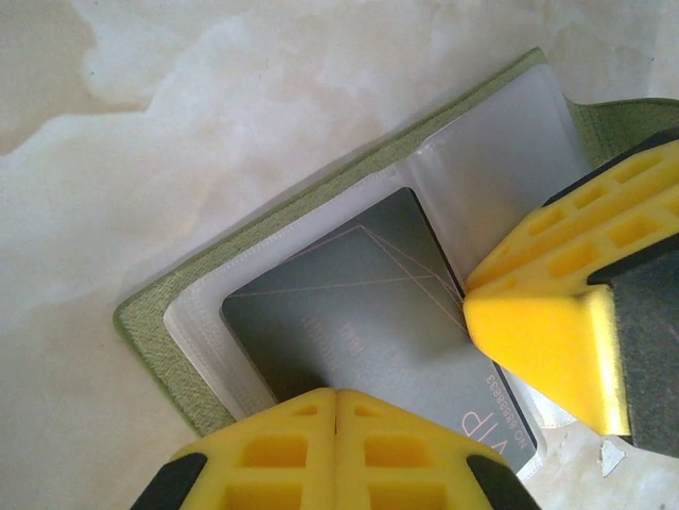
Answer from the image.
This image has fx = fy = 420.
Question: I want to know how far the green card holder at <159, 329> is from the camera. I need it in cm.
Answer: approximately 8.7 centimeters

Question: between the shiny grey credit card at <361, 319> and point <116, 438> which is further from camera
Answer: the shiny grey credit card at <361, 319>

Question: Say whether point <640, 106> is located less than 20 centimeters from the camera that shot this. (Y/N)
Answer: Y

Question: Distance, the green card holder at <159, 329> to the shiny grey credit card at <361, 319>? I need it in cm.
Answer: approximately 4.6 centimeters

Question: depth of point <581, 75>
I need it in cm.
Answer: approximately 16.0 centimeters

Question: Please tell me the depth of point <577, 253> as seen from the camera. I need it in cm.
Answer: approximately 8.9 centimeters

